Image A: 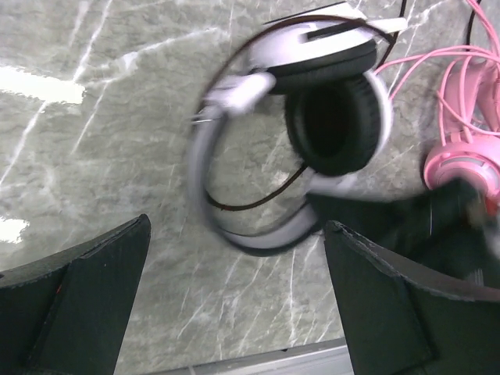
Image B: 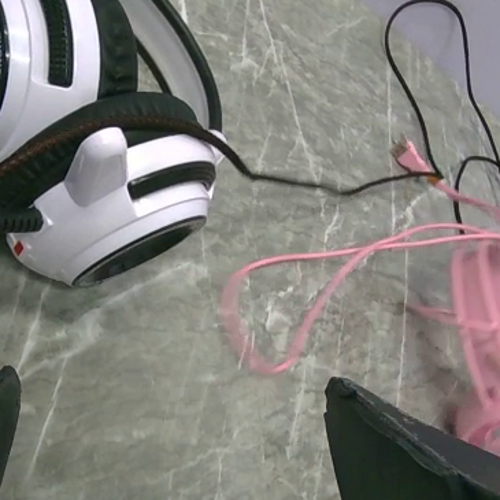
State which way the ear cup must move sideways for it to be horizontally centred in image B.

right

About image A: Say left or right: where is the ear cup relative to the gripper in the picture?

right

